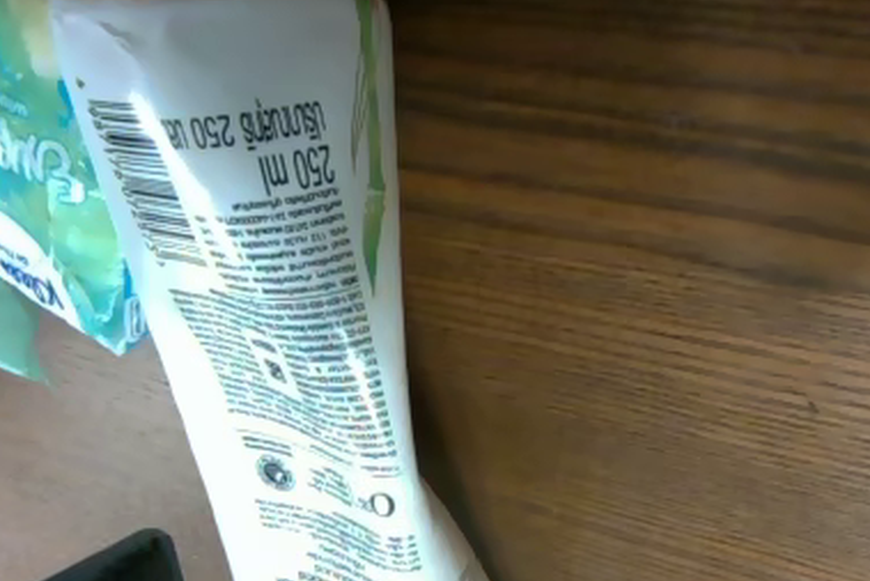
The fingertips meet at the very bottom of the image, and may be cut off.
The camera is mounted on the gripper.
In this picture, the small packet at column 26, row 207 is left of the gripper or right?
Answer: left
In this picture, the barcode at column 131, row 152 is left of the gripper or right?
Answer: left
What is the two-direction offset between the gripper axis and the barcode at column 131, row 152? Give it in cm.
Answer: 5.7cm left / 4.7cm up
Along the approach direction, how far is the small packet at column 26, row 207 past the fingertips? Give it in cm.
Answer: about 6.6cm
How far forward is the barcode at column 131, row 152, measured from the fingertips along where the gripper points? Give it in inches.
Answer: about 1.1in
